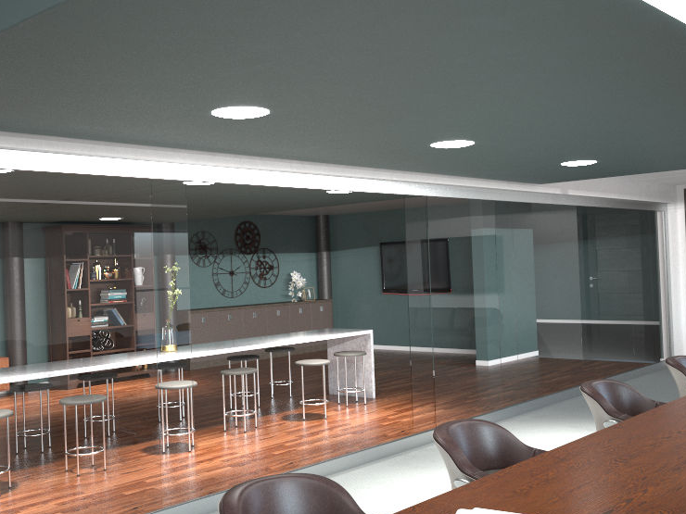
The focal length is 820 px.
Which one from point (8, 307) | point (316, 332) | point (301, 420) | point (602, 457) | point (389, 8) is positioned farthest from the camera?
point (316, 332)

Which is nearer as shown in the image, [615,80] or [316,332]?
[615,80]

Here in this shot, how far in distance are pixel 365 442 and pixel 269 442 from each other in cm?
77

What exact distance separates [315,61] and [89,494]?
2596 mm

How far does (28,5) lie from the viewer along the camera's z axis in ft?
6.91

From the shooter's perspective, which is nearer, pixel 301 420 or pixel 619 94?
pixel 619 94

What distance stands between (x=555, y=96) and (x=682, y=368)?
80.3 inches

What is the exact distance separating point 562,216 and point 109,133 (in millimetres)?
5245

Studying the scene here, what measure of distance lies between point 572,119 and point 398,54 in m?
1.65

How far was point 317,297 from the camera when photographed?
1387 cm

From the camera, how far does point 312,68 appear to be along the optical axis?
276cm

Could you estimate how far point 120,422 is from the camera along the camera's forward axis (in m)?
4.24

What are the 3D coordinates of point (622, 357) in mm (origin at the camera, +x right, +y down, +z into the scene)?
(3023, 1083, 8932)

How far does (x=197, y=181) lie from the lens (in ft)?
15.3

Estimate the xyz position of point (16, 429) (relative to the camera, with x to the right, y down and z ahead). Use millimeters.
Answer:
(-1523, 803, 3821)

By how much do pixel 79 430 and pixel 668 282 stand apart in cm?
792

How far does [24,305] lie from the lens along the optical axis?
3872mm

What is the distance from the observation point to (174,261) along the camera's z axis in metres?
4.55

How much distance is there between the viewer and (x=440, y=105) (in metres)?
3.49

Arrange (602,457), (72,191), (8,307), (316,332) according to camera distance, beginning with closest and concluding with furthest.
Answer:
(602,457) < (8,307) < (72,191) < (316,332)

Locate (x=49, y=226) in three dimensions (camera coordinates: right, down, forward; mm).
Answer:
(-1427, -149, 3983)

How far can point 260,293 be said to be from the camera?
12.9m
